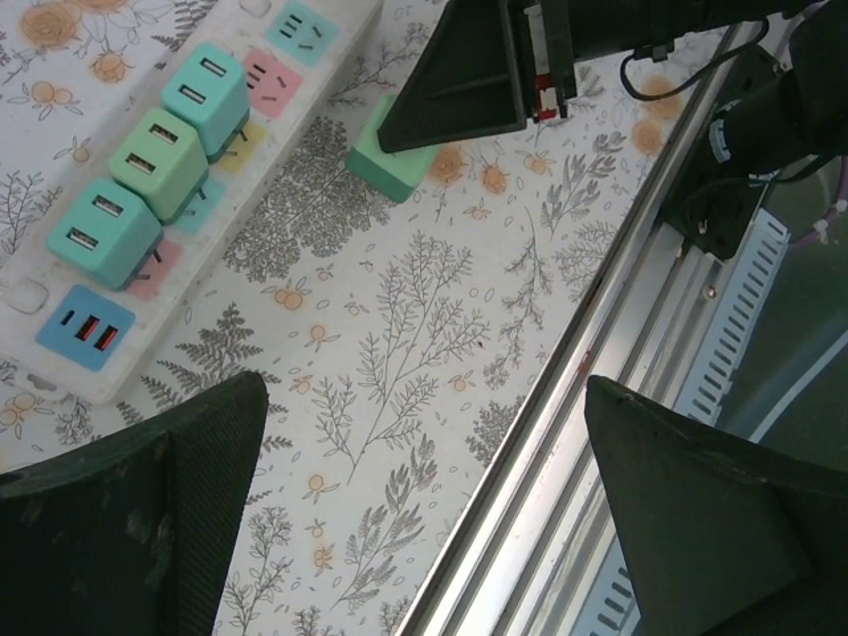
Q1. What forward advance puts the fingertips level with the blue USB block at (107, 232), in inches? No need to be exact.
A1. 4 in

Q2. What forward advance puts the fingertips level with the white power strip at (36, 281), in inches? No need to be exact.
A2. 4 in

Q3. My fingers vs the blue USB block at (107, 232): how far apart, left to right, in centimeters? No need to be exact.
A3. 14 cm to the left

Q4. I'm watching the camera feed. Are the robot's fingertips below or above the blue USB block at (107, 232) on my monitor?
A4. below

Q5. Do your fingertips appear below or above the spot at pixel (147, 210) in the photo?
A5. below

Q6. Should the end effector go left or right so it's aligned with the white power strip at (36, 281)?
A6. left

